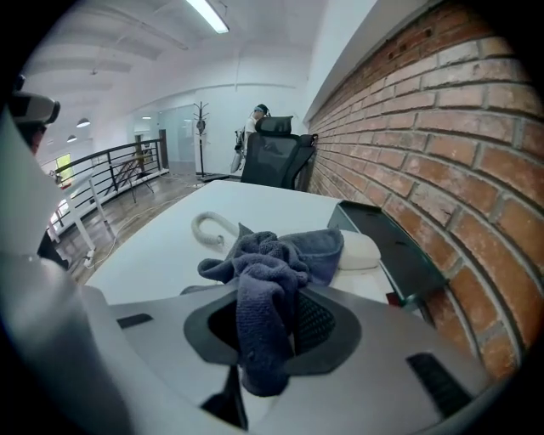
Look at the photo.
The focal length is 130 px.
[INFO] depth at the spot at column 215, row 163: 2918 millimeters
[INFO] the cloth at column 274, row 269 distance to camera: 85 millimeters
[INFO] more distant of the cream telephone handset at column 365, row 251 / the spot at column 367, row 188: The spot at column 367, row 188
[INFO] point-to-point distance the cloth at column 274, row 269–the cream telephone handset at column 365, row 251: 111 millimeters
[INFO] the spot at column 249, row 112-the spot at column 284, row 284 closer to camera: The spot at column 284, row 284
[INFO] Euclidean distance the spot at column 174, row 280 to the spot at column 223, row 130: 3302 millimeters
